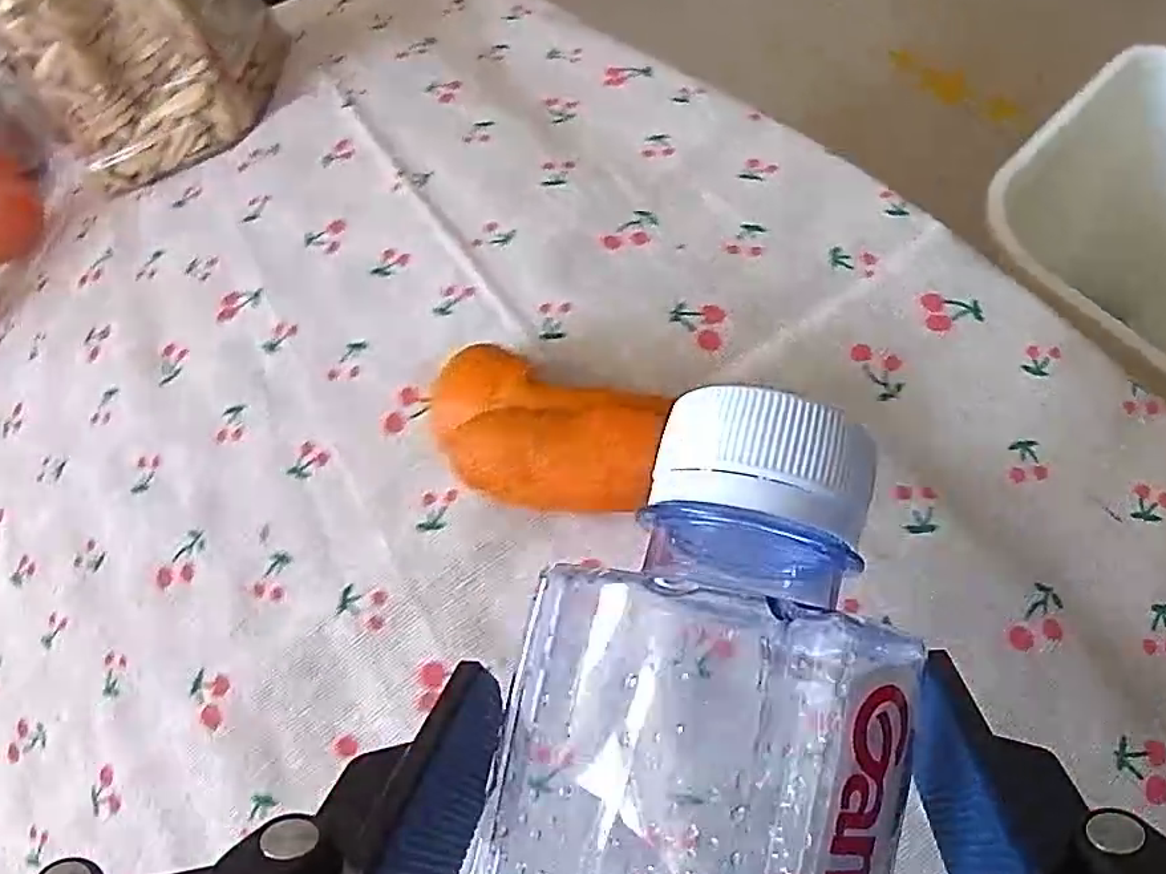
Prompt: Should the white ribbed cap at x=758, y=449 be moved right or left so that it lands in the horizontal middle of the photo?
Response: left

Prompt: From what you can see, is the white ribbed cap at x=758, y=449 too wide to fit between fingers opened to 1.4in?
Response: no

